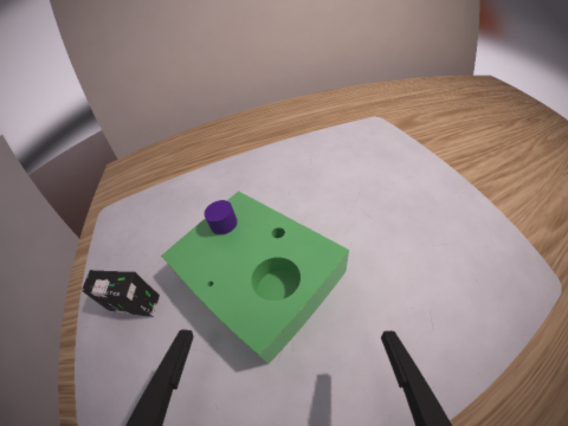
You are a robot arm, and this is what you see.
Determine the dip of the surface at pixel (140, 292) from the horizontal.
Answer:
90 deg
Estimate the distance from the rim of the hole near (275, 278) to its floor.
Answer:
2.1 cm
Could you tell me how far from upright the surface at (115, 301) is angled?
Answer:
0 deg
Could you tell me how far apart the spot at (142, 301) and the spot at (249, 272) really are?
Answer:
11.1 cm
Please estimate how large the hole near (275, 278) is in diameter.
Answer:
3.9 cm
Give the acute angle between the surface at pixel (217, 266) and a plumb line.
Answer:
90 deg
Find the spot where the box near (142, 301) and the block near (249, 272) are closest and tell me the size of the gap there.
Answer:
2.9 cm
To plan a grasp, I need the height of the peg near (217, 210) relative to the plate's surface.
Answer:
1.9 cm
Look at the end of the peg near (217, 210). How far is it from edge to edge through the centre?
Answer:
2.8 cm
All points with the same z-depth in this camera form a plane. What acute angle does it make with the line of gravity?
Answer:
46 deg
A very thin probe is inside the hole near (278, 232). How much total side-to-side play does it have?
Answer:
1.2 cm
